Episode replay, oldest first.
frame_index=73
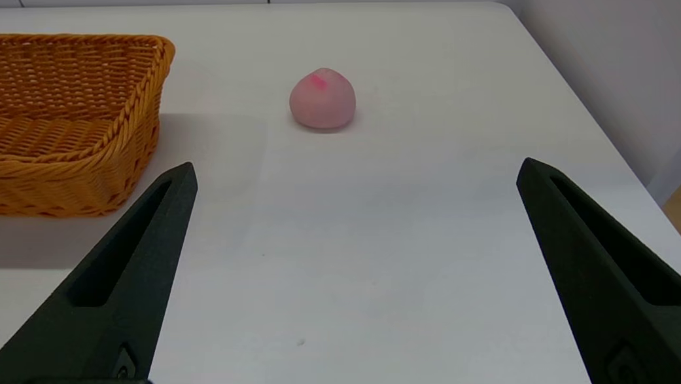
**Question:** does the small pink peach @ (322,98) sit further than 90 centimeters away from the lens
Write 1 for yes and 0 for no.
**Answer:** 0

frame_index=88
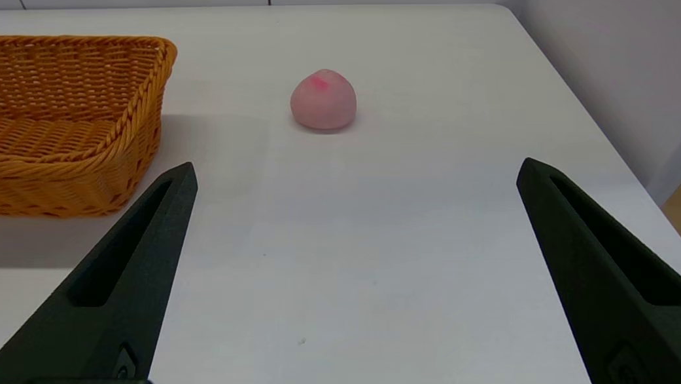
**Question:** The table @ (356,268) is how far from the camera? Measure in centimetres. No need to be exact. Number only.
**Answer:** 31

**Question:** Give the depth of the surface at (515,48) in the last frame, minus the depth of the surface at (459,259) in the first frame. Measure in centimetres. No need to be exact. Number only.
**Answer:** 24

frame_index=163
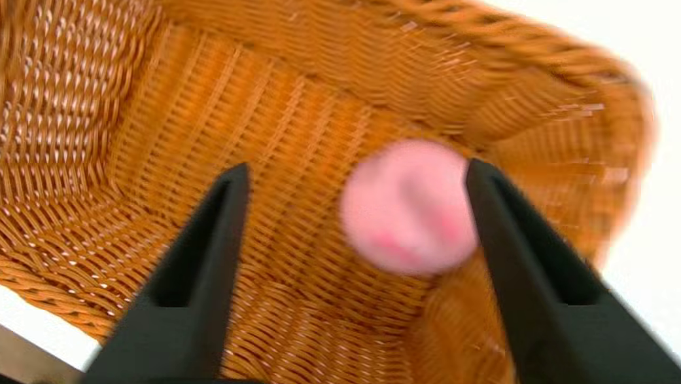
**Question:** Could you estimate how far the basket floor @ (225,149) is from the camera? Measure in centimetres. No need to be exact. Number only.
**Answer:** 30

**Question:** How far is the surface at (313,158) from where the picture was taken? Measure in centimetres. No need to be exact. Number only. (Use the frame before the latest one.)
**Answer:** 40

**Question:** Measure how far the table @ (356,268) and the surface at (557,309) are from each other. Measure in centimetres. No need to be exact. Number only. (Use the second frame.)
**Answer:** 14

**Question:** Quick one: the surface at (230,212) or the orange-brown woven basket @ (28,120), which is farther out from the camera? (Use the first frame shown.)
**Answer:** orange-brown woven basket @ (28,120)

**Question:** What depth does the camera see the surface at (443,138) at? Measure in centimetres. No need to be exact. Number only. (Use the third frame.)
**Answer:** 28

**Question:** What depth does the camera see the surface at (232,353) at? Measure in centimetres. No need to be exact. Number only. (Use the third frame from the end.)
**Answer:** 26

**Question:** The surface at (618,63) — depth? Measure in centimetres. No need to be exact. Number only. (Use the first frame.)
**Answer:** 44

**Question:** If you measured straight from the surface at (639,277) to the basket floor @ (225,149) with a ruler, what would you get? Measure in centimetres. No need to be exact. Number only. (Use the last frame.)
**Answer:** 28

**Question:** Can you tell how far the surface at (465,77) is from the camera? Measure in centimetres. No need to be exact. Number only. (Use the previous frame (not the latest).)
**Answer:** 50

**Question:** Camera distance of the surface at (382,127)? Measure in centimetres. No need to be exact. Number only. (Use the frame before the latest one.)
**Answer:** 43

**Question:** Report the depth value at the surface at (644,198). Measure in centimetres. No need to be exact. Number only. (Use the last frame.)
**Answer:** 28

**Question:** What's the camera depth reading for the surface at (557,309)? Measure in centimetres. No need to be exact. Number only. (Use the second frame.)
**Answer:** 29

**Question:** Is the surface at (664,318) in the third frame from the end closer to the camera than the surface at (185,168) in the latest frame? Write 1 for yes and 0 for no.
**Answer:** 1

